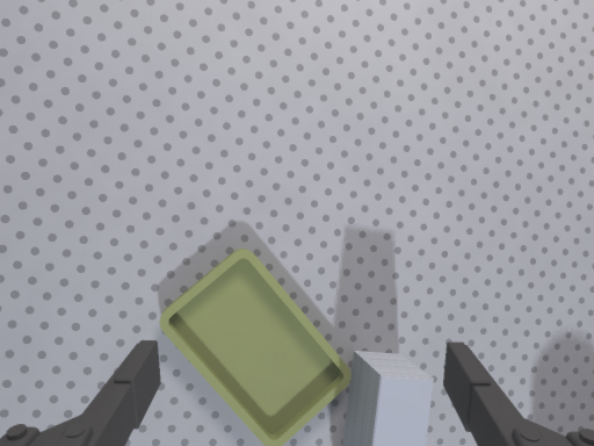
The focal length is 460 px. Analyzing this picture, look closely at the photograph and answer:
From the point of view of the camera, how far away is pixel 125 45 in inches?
12.93

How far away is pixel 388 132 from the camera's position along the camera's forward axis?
36.6 cm

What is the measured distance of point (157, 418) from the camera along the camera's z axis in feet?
1.103

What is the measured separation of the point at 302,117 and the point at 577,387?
1.085 feet

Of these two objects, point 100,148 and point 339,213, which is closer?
point 100,148

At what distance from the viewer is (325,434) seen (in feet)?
1.182

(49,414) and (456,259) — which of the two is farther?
(456,259)

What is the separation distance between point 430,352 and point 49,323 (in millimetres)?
288

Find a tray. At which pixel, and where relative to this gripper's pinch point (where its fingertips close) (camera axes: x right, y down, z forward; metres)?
[255, 347], offset (-0.032, 0.042, 0.177)

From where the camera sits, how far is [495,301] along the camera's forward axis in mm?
386

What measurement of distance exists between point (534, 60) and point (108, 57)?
1.112 ft

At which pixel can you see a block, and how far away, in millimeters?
(386, 401), 307 millimeters

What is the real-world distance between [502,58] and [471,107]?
0.165 feet

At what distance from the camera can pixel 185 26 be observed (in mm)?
336

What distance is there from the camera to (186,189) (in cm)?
33.8

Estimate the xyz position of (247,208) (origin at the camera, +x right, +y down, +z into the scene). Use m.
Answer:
(-0.037, -0.011, 0.346)

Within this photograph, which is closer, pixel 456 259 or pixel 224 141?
pixel 224 141

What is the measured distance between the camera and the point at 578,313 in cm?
40.2

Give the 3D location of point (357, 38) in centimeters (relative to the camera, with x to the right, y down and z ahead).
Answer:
(4.7, -14.3, 36.1)
